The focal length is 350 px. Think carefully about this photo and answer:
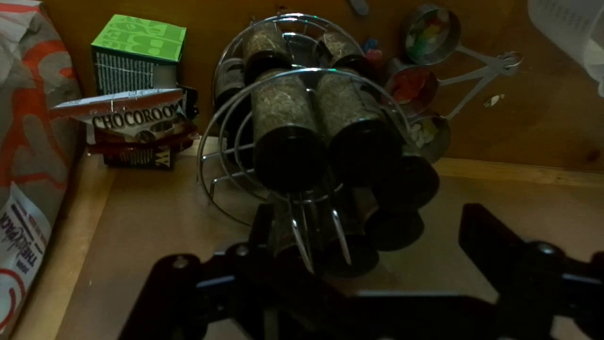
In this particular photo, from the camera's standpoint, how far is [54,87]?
30.7 cm

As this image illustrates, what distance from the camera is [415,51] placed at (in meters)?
0.399

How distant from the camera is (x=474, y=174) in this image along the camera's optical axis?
1.786ft

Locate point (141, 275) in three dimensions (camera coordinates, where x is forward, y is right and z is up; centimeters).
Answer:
(30.6, -14.4, -9.1)

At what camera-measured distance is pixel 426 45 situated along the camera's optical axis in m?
0.397

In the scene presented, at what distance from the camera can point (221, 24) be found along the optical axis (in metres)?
0.373

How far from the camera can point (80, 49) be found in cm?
36.4

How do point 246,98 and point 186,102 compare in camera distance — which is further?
point 186,102

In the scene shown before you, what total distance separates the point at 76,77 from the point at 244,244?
1.182ft

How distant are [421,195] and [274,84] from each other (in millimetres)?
126

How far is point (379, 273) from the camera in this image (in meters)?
0.364

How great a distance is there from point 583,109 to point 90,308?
26.59 inches

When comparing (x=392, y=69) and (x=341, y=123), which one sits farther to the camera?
(x=392, y=69)

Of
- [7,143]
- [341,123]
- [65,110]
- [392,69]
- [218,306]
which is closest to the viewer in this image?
[218,306]

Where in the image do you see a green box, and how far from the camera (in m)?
(137, 46), 0.299 m

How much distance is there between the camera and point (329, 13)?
1.249ft

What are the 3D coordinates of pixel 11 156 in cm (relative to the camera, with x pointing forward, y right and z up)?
(24.7, -20.9, 1.2)

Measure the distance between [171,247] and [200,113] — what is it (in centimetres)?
18.0
